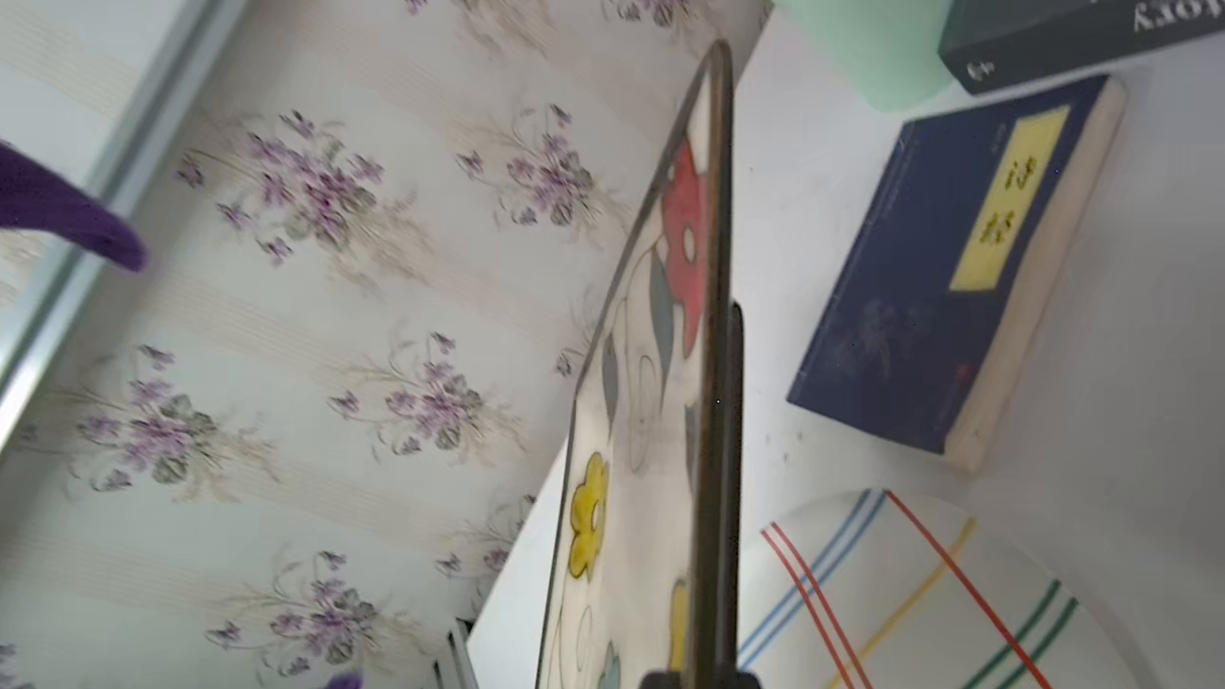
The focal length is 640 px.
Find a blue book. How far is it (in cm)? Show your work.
Position in the image: (955, 259)
Opposite edges: (882, 436), (1019, 98)
Size in pixels = √((1019 − 882)² + (436 − 98)²) = 365 px
True size ≈ 18.4 cm
Depth = focal length × true size ÷ size in pixels = 640 × 18.4 ÷ 365 = 32.3 cm
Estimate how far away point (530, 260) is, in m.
0.642
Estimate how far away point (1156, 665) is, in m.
0.210
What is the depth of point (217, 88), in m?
0.495
